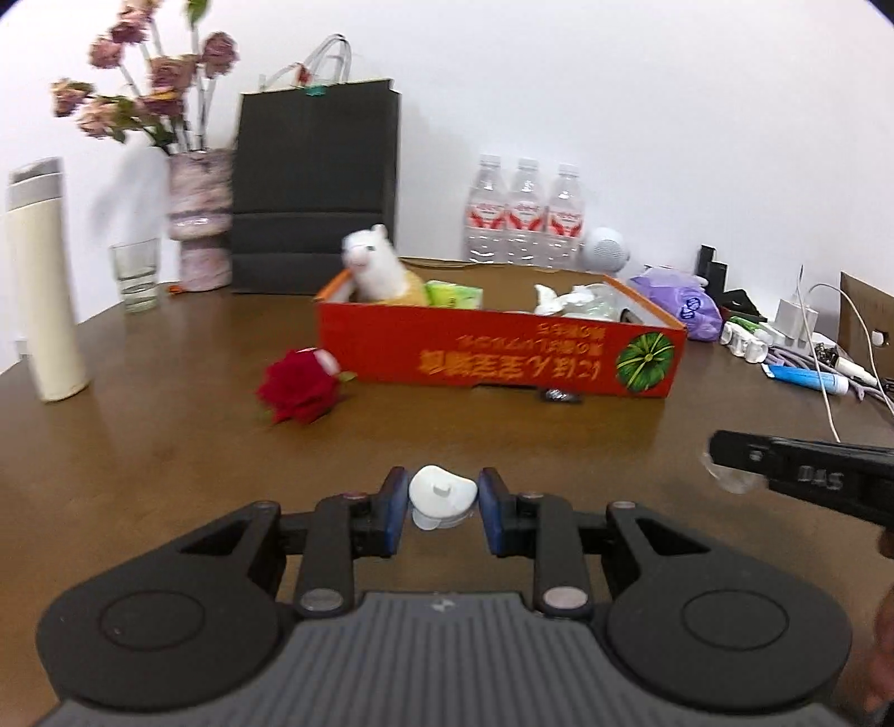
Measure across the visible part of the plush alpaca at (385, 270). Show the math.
True span: about 5.2 cm
Opposite edges: (357, 285), (401, 263)
Span in pixels = sqrt((401 - 357)^2 + (285 - 263)^2) = 49 px
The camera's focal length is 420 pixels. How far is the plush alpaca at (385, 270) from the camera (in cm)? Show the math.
Depth = focal length * true span / span in pixels = 420 * 5.2 / 49 = 44.6 cm
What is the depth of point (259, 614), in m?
0.052
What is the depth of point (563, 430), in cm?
29.9
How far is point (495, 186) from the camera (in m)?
0.596
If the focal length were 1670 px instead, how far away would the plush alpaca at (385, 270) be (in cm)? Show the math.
Depth = focal length * true span / span in pixels = 1670 * 5.2 / 49 = 177.2 cm
